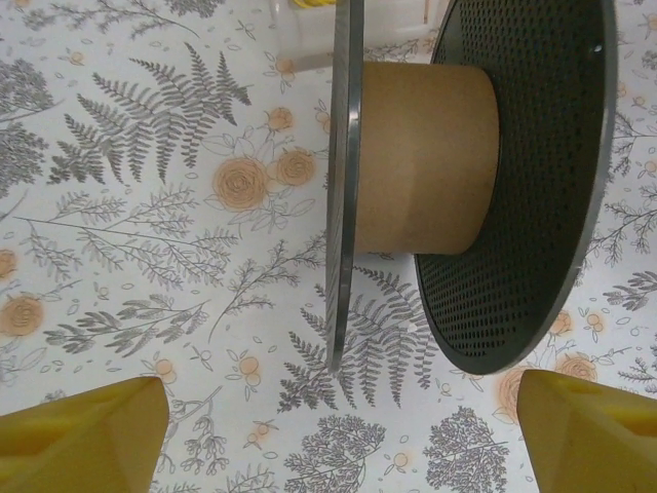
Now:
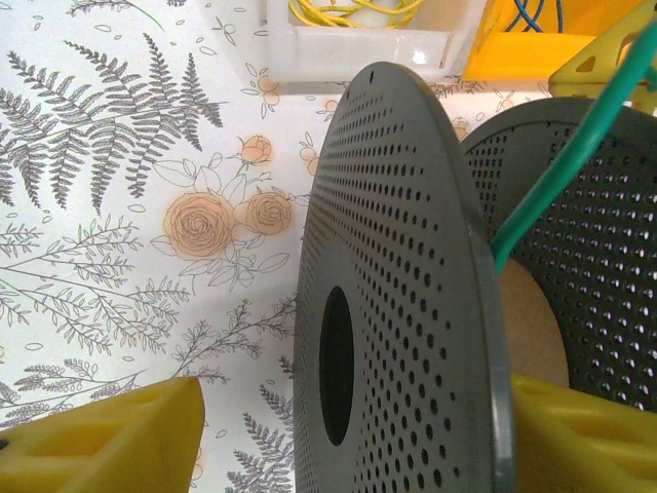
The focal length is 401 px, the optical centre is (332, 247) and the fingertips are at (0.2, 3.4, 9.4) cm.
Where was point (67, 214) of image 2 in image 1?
[142, 185]
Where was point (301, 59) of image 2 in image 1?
[303, 36]
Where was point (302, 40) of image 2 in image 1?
[302, 21]
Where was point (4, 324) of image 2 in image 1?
[106, 271]
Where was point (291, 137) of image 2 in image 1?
[307, 105]
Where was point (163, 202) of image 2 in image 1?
[211, 169]
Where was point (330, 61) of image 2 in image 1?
[327, 34]
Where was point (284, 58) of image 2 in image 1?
[290, 37]
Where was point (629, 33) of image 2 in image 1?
out of view
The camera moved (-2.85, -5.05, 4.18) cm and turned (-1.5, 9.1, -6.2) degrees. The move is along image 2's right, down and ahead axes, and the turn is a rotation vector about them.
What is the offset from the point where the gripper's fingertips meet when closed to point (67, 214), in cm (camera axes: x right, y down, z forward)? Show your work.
Same point in image 1: (142, 185)
Lens distortion: small
Corrected for the turn = (142, 185) rotated by (1.5, -9.1, 6.2) degrees = (65, 142)
Parallax in y = 142 - 214 = -72 px
Pixels from centre = 142 - 247 = -105 px
Depth = (focal length · move down - pixels from centre · move ahead) / parallax = (401 · (-5.05) - (-105) · 4.18) / (-72) = (-2025.05 - (-438.9)) / (-72) = -1586.15 / (-72) = 22.0 cm
Right of the camera ≈ -14.7 cm
Down from the camera ≈ -1.8 cm
Offset = (right, down, depth) - fingertips = (-14.7, -1.8, 22.0) - (0.2, 3.4, 9.4) = (-14.9, -5.2, 12.6) cm
Is that point where the fingertips would close? no
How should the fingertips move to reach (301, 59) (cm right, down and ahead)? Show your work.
Same point in image 1: (303, 36)
Lens distortion: small
Corrected for the turn = (303, 36) rotated by (1.5, -9.1, 6.2) degrees = (262, 12)
Parallax in y = 12 - 59 = -47 px
Pixels from centre = 12 - 247 = -235 px
Depth = (focal length · move down - pixels from centre · move ahead) / parallax = (401 · (-5.05) - (-235) · 4.18) / (-47) = (-2025.05 - (-982.3)) / (-47) = -1042.75 / (-47) = 22.2 cm
Right of the camera = (x - centre x) · depth / focal length = (301 - 332) · 22.2 / 401 = -1.7 cm
Down from the camera = (y - centre y) · depth / focal length = (59 - 247) · 22.2 / 401 = -10.4 cm
Offset = (right, down, depth) - fingertips = (-1.7, -10.4, 22.2) - (0.2, 3.4, 9.4) = (-1.9, -13.8, 12.8) cm
Is that point where the fingertips would close? no
